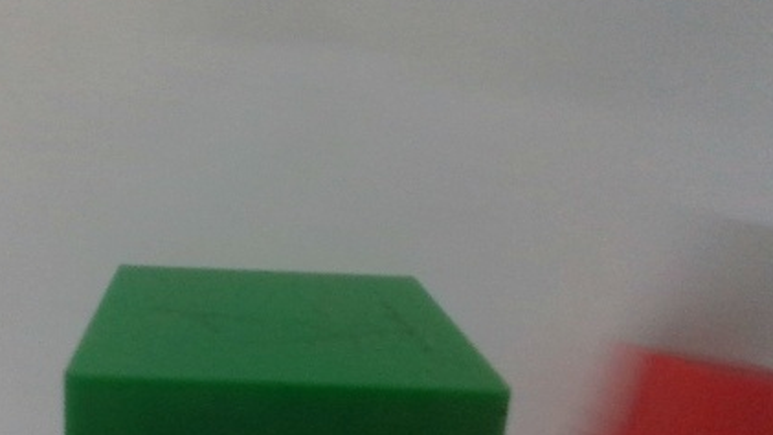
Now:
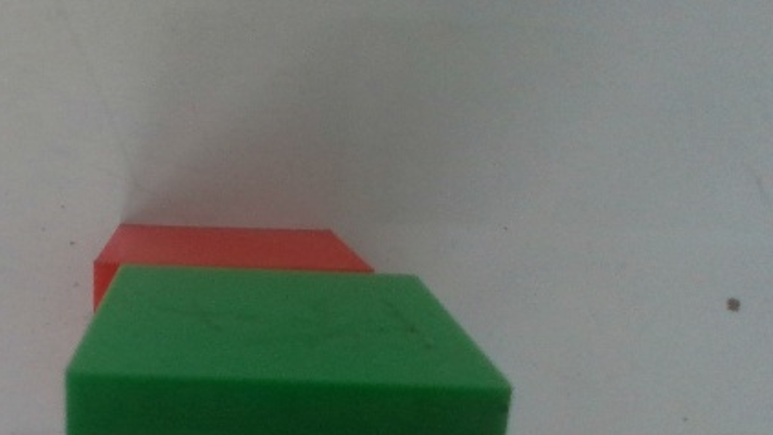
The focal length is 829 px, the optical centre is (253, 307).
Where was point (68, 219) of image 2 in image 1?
[553, 313]
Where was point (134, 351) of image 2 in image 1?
on the gripper
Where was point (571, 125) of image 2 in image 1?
out of view
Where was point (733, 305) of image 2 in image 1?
out of view
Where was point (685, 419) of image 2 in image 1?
out of view
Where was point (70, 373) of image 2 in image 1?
on the gripper
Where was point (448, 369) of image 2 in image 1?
on the gripper
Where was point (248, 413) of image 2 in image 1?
moved
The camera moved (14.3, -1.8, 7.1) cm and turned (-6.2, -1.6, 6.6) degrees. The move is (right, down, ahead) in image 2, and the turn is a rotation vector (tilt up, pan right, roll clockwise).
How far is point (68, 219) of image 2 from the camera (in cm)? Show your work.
Same point in image 1: (553, 313)
Lens distortion: small
Without the rotation = (553, 313) rotated by (6.2, 1.6, -6.6) degrees = (575, 186)
Shift in x = 575 - 68 = 507 px
Pixels from centre = 575 - 253 = 322 px
Depth = (focal length · move right - pixels from centre · move ahead) / shift = (829 · 14.3 - 322 · 7.1) / 507 = (11854.7 - 2286.2) / 507 = 9568.5 / 507 = 18.9 cm
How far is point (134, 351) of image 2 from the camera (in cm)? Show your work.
Same point in image 1: it moves with the camera, so can't triangulate
Depth by eye ≈ 10.1 cm
